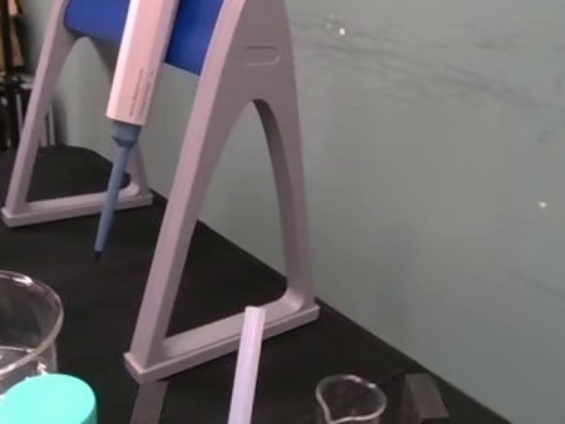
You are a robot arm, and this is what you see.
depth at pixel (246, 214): 104 cm
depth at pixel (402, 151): 75 cm
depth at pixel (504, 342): 70 cm
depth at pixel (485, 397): 73 cm
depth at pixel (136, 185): 68 cm
